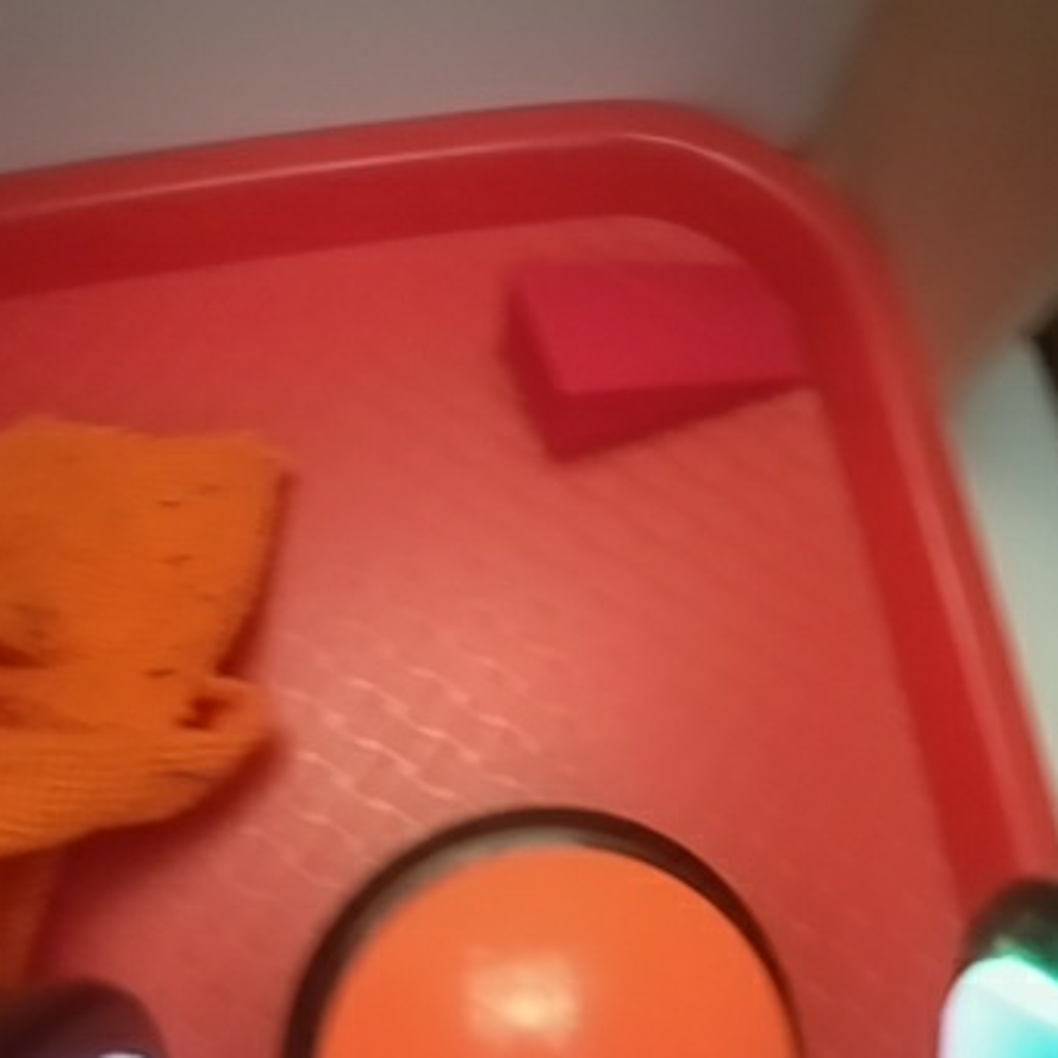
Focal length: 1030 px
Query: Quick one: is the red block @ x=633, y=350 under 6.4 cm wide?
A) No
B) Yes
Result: B
